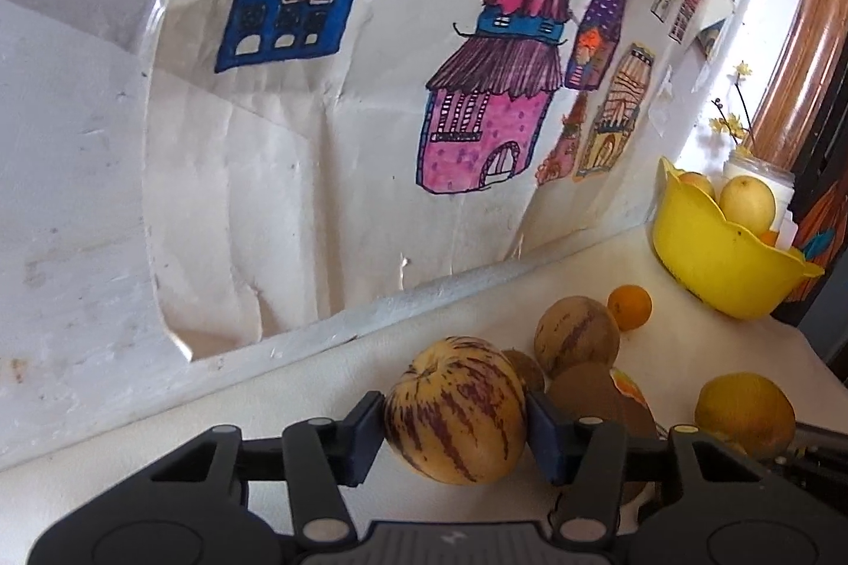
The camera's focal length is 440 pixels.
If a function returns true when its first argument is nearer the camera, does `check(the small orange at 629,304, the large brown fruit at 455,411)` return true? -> no
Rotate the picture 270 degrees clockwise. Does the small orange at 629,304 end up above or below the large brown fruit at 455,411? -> above
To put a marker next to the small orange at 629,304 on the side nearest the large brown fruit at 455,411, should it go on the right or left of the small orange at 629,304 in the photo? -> left
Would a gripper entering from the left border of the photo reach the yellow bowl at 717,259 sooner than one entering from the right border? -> no
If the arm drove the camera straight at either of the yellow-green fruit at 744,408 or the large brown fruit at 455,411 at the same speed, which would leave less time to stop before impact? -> the large brown fruit
